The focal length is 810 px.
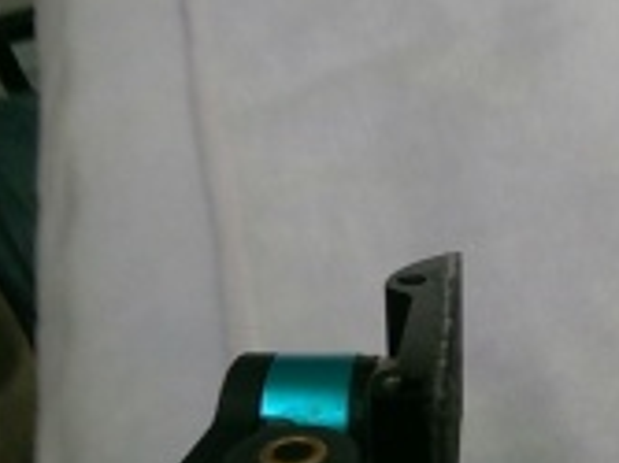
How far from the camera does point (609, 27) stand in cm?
23.3

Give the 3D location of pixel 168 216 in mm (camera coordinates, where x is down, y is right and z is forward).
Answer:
(-3, -35, 223)

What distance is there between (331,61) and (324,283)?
0.278 ft

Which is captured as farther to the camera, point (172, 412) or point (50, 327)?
point (50, 327)

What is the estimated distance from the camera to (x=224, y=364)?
18.7cm

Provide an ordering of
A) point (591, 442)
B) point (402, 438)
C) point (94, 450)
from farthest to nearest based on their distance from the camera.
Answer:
point (94, 450) → point (591, 442) → point (402, 438)

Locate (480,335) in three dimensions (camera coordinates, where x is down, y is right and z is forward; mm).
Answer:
(23, 38, 175)

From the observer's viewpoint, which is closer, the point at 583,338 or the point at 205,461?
the point at 205,461

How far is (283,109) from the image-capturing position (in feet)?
0.79

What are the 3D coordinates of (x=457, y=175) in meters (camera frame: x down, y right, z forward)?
(-0.014, 0.039, 0.208)

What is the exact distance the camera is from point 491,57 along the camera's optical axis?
0.24 metres

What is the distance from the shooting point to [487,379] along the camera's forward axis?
0.17 meters

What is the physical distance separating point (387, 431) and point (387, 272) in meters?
0.12

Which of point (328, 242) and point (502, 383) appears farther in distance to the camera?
point (328, 242)

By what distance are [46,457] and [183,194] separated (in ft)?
0.25

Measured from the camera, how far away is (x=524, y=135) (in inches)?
8.35

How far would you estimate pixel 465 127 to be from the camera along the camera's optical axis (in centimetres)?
21.9

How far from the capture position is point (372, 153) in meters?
0.22

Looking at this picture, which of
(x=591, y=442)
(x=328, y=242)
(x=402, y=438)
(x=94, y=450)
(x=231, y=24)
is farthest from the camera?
(x=231, y=24)

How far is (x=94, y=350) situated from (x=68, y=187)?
0.06 m

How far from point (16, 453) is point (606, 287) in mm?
222

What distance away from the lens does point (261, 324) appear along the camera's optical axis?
0.19 metres
